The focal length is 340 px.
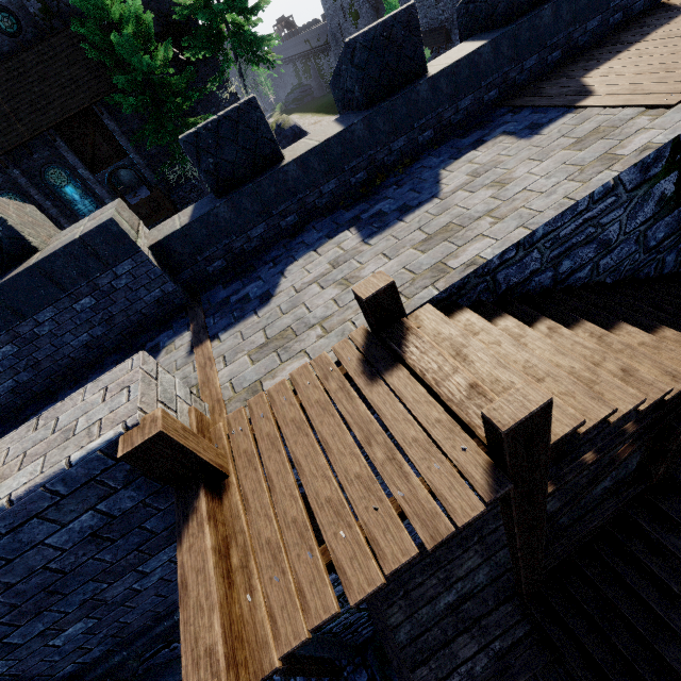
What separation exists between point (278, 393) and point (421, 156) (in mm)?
5377

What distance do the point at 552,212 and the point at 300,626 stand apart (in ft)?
14.7

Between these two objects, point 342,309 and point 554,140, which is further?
point 554,140

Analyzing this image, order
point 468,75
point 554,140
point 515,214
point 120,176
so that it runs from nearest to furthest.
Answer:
point 515,214
point 554,140
point 468,75
point 120,176

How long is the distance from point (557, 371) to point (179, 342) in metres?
4.85

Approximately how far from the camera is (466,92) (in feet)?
20.4

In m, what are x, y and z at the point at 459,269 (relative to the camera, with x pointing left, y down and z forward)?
(-1.34, -0.80, 3.83)

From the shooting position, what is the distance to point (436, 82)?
5.89m

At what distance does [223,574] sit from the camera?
225 centimetres

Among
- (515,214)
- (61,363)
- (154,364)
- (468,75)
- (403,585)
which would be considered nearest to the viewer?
(154,364)

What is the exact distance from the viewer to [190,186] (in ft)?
76.0

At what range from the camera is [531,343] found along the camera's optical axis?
130 inches

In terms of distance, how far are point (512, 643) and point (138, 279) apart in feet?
28.7

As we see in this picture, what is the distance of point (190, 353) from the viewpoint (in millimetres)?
4801

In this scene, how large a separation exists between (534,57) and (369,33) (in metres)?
3.38

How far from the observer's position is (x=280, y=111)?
77.9 meters

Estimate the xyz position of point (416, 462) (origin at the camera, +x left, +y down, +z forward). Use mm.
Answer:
(-529, 848, 2369)

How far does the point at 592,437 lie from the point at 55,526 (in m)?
9.25

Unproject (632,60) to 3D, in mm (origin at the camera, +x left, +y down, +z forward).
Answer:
(-4782, -4590, 5574)

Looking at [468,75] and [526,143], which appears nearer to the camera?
[526,143]

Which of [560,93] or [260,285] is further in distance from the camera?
[560,93]

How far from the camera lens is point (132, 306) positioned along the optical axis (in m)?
5.49

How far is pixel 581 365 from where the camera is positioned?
2.96 metres
